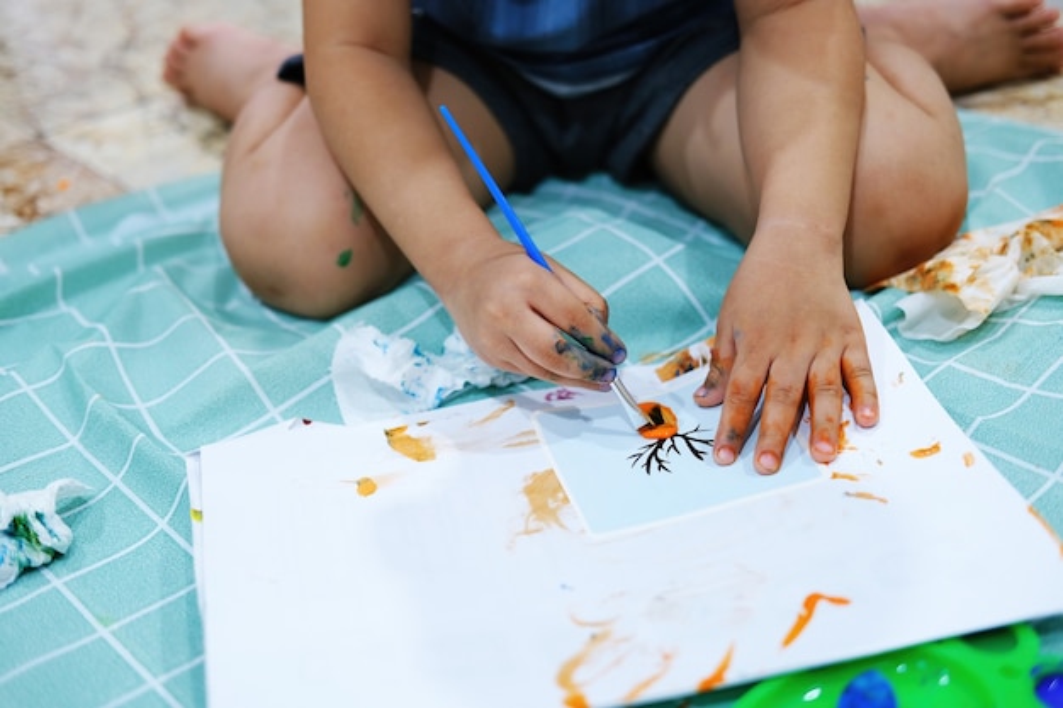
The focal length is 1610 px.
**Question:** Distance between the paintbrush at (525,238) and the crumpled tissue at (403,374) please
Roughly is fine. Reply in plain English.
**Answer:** My estimate is 10cm.

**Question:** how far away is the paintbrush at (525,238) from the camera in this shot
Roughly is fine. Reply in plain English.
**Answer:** The depth is 71cm.

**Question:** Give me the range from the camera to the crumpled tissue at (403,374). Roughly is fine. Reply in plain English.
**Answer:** 77cm.

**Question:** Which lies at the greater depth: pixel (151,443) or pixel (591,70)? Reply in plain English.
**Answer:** Pixel (591,70) is further.

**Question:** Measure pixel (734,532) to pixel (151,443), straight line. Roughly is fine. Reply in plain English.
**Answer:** They're about 28cm apart.

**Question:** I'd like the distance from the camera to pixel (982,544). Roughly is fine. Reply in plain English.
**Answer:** About 63cm from the camera.

